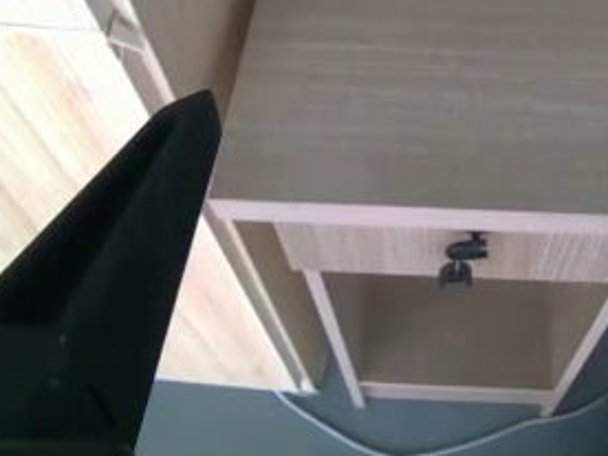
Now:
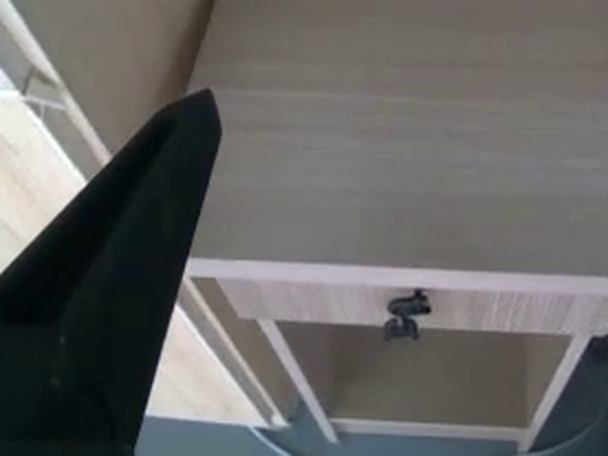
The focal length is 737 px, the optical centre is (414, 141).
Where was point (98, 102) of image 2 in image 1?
[167, 48]
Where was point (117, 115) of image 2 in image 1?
[182, 63]
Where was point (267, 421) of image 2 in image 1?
[296, 386]
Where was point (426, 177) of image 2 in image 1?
[482, 124]
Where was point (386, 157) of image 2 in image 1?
[443, 106]
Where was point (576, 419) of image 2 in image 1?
[597, 384]
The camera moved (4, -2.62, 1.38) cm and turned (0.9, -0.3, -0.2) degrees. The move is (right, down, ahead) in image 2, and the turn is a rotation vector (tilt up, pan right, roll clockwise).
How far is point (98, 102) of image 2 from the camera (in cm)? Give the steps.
Match in image 1: (167, 48)
Lens distortion: small
With the camera's turn undone = (167, 48) rotated by (-0.9, 0.3, 0.2) degrees = (172, 59)
Disparity in x = 172 - 98 = 74 px
Pixels from centre = 172 - 414 = -242 px
Depth = (focal length * move right - pixels from centre * move ahead) / disparity = (737 * 4 - (-242) * 1.38) / 74 = (2948 - (-333.96)) / 74 = 3281.96 / 74 = 44.4 cm
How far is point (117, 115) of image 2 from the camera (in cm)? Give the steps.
Match in image 1: (182, 63)
Lens distortion: small
With the camera's turn undone = (182, 63) rotated by (-0.9, 0.3, 0.2) degrees = (187, 74)
Disparity in x = 187 - 117 = 70 px
Pixels from centre = 187 - 414 = -227 px
Depth = (focal length * move right - pixels from centre * move ahead) / disparity = (737 * 4 - (-227) * 1.38) / 70 = (2948 - (-313.26)) / 70 = 3261.26 / 70 = 46.6 cm
